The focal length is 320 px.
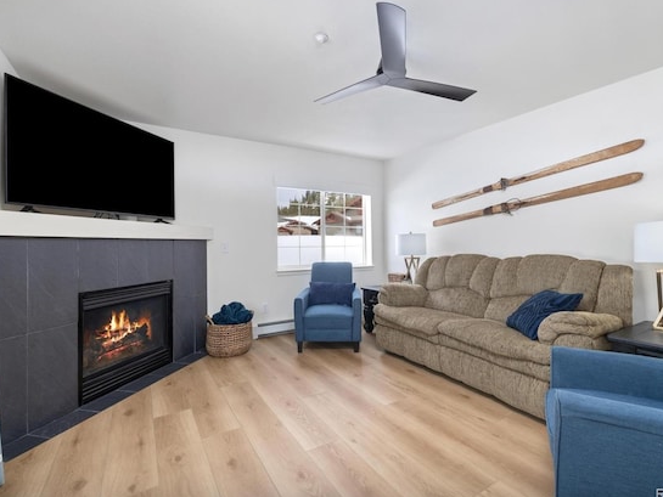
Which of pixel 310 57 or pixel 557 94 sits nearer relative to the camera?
pixel 310 57

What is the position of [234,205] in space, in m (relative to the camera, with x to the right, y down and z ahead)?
(-1.18, -0.52, 3.97)

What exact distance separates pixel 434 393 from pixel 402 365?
1.98 ft

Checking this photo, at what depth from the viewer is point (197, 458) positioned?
1759 mm

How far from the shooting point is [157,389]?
2.65 metres

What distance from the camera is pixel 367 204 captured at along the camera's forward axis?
4.98m

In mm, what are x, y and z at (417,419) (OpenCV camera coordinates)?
(567, 1113, 2063)

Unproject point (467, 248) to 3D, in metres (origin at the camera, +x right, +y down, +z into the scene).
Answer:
(1.63, 0.00, 3.72)

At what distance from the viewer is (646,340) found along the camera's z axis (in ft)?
5.91

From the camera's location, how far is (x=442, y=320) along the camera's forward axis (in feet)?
9.13

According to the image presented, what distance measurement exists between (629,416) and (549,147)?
272 cm

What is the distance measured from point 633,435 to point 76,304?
3.04 m

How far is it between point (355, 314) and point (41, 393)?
2.43 metres

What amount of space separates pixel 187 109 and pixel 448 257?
10.1ft

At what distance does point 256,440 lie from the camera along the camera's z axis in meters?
1.90

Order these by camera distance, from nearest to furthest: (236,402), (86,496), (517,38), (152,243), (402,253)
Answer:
(86,496), (517,38), (236,402), (152,243), (402,253)

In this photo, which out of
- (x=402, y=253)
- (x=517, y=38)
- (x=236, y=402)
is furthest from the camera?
(x=402, y=253)

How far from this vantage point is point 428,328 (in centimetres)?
276

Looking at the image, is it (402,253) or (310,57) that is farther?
(402,253)

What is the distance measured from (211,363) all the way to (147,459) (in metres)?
1.42

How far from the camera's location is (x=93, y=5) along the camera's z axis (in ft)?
5.76

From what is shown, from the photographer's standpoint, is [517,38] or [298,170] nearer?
[517,38]

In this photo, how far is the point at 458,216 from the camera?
12.5ft
